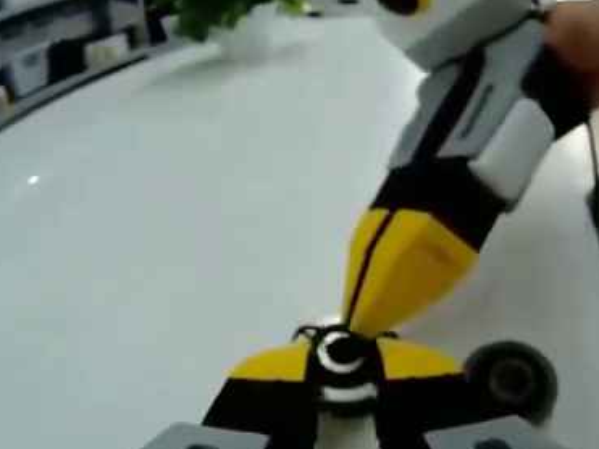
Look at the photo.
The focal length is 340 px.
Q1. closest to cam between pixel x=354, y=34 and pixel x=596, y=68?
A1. pixel x=596, y=68

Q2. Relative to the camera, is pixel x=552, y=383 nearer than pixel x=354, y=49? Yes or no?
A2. yes

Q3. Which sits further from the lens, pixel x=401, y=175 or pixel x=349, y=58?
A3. pixel x=349, y=58

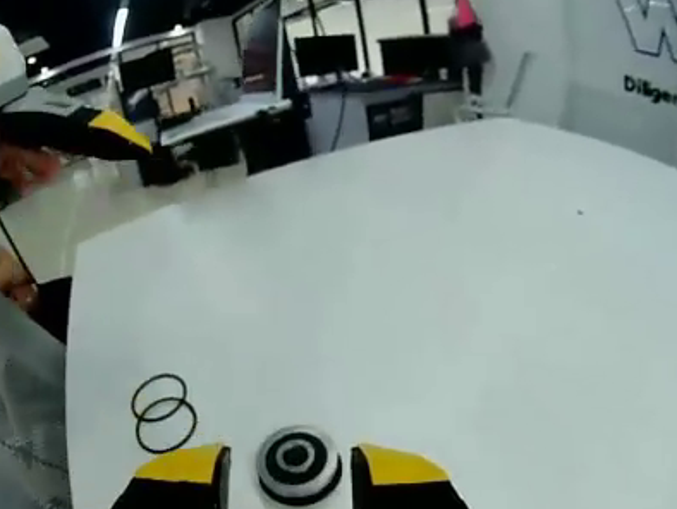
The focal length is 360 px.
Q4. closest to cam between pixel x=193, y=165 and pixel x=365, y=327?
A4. pixel x=365, y=327

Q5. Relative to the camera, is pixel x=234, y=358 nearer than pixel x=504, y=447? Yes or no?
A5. no

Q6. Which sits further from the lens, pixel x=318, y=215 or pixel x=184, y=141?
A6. pixel x=184, y=141

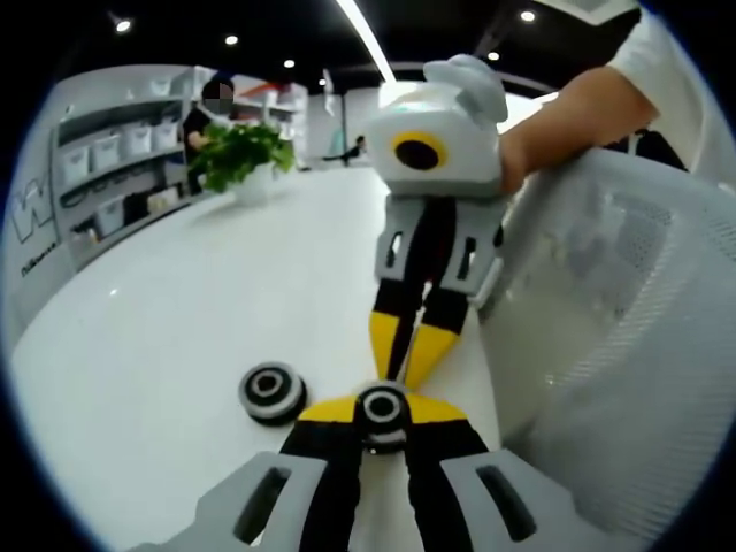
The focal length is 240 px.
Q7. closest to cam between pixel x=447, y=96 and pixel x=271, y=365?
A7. pixel x=447, y=96

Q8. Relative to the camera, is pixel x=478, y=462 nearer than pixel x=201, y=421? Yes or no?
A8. yes

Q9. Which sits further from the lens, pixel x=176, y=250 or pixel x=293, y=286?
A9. pixel x=176, y=250

